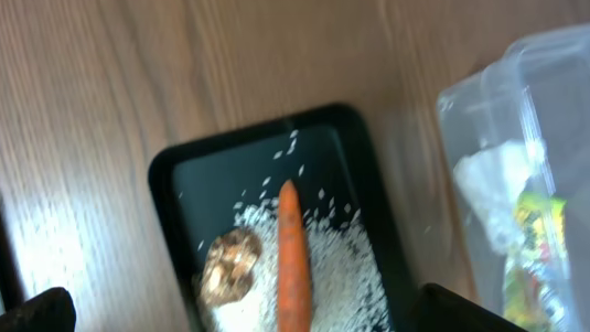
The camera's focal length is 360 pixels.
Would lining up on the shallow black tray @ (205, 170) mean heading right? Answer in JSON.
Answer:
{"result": false}
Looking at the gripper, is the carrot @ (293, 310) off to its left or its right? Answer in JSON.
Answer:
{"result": "right"}
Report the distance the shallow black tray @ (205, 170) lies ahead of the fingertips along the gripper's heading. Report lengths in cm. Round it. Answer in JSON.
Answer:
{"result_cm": 22}
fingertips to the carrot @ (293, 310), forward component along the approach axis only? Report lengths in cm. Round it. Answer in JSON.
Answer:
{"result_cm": 15}
